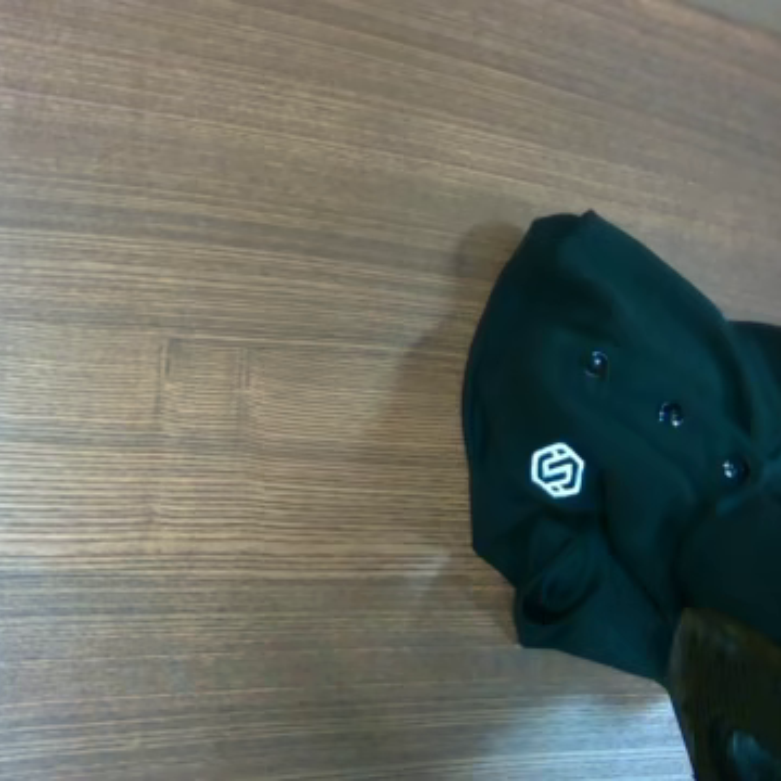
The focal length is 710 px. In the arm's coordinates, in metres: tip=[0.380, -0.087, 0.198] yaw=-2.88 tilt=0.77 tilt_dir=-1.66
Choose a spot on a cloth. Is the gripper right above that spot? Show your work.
Cloth: at (677, 452)
Going straight down, the gripper lands at: (169, 595)
Gap right in the image ~ 0.202 m
Gap up in the image ~ 0.061 m
Image right, in the arm's axes = (cos(yaw), sin(yaw)) = (cos(-2.88), sin(-2.88)) = (-0.966, -0.259)
Image up, in the arm's axes = (-sin(yaw), cos(yaw)) = (0.259, -0.966)
Move = gap right * image right + gap up * image up = 0.202 * (-0.966, -0.259) + 0.061 * (0.259, -0.966) = (-0.179, -0.111) m
New position = tip + move = (0.380, -0.087) + (-0.179, -0.111) = (0.201, -0.198) m
Distance to move = sqrt((-0.179)**2 + (-0.111)**2) = 0.211 m
Lined up (within 0.02 m)? 0.211 >= 0.02, so no
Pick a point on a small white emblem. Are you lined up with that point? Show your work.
Small white emblem: at (558, 467)
Going straight down, the gripper lands at: (169, 595)
Gap right in the image ~ 0.153 m
Gap up in the image ~ 0.054 m
Image right, in the arm's axes = (cos(yaw), sin(yaw)) = (cos(-2.88), sin(-2.88)) = (-0.966, -0.259)
Image up, in the arm's axes = (-sin(yaw), cos(yaw)) = (0.259, -0.966)
Move = gap right * image right + gap up * image up = 0.153 * (-0.966, -0.259) + 0.054 * (0.259, -0.966) = (-0.134, -0.092) m
New position = tip + move = (0.380, -0.087) + (-0.134, -0.092) = (0.246, -0.179) m
Distance to move = sqrt((-0.134)**2 + (-0.092)**2) = 0.163 m
Lined up (within 0.02 m)? 0.163 >= 0.02, so no
